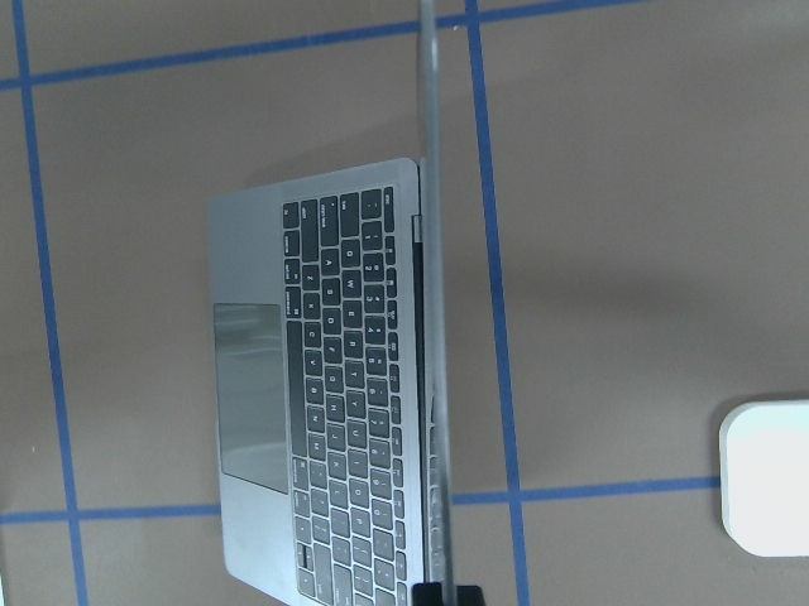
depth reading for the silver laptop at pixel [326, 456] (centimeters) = 40
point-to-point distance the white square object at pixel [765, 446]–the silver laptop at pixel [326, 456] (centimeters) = 33
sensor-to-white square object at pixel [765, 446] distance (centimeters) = 45
